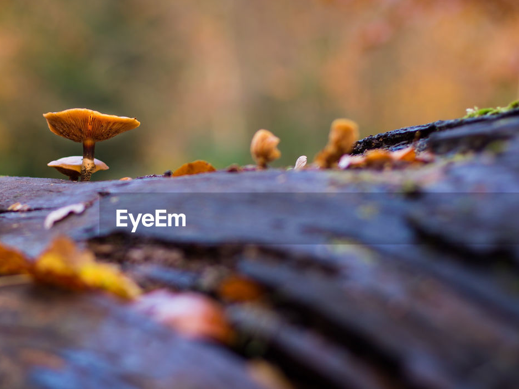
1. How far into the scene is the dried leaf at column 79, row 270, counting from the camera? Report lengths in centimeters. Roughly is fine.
19
